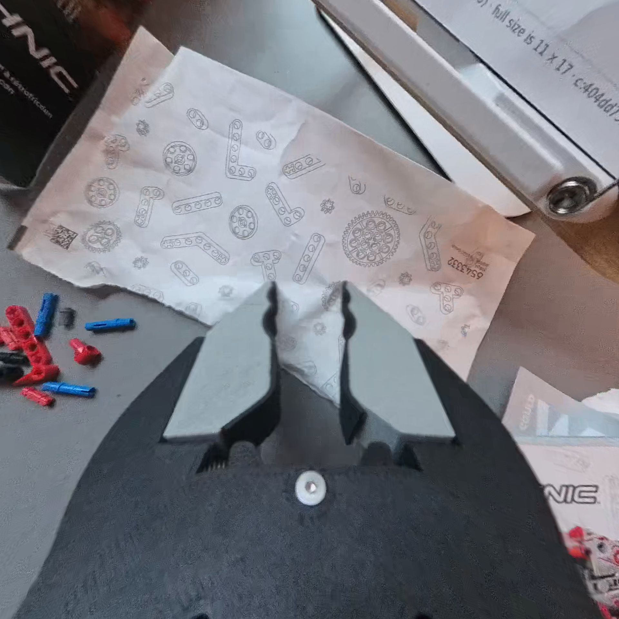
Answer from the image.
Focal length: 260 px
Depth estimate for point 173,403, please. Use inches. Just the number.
3
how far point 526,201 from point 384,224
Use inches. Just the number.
2
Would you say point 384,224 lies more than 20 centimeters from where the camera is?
No.
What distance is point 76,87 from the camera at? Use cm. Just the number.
17
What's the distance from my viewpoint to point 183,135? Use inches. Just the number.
6
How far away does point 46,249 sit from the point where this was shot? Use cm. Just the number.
15
